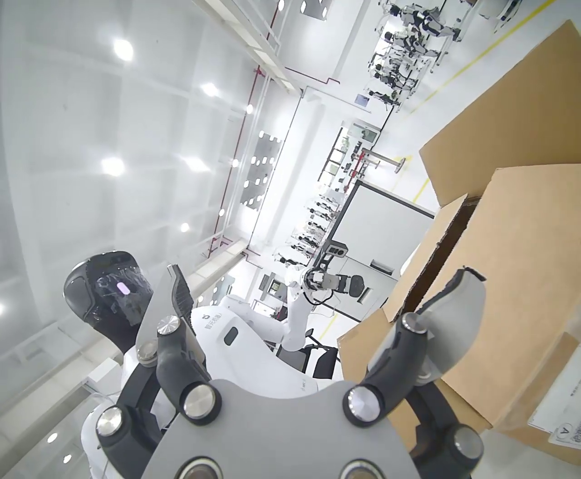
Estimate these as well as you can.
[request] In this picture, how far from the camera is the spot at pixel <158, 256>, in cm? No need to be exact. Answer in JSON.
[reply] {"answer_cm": 470}
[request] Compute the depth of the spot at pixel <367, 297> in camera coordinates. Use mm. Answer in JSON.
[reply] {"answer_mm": 1163}
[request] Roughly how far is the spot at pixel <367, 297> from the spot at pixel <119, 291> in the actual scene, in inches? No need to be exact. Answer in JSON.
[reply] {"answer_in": 41}
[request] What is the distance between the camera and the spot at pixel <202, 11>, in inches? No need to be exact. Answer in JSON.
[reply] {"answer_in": 127}
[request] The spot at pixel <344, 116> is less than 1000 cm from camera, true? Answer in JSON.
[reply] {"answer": true}
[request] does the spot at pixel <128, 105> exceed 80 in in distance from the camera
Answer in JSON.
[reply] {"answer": true}
